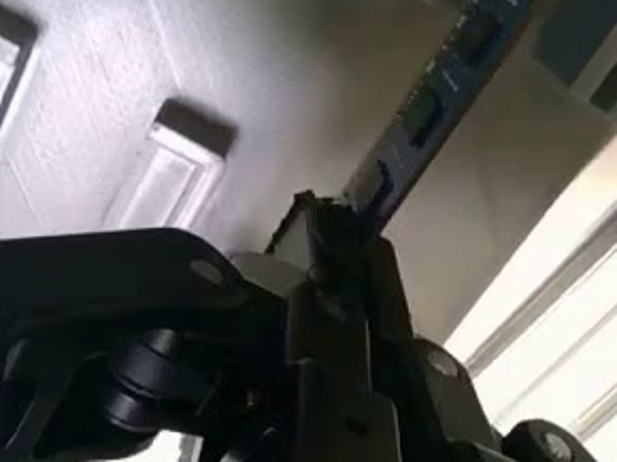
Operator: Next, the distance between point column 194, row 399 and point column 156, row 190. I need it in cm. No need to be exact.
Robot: 8 cm
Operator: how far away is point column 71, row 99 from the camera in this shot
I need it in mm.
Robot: 187 mm
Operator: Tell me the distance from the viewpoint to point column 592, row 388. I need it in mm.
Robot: 229 mm
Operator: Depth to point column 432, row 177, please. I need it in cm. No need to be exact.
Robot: 19 cm
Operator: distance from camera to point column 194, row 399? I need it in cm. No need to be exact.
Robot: 11 cm
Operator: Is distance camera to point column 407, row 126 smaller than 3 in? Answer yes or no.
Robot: no
